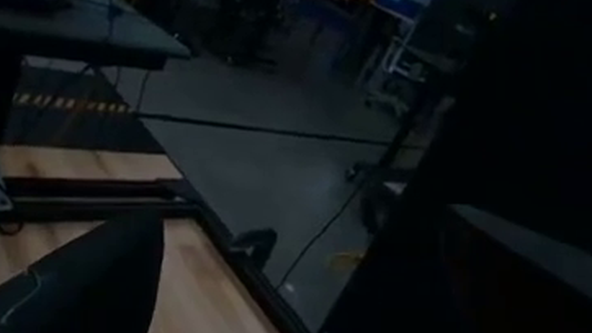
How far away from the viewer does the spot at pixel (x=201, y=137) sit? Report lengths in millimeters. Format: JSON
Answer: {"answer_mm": 3210}
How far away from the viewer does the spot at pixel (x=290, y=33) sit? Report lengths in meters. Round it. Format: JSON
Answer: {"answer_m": 5.16}
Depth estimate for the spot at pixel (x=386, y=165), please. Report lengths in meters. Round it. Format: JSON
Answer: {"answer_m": 3.64}
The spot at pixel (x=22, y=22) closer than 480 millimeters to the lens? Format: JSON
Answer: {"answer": false}
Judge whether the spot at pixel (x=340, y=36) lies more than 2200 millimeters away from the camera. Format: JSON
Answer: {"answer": true}
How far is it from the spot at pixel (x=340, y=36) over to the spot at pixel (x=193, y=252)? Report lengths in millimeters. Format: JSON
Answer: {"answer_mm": 4667}
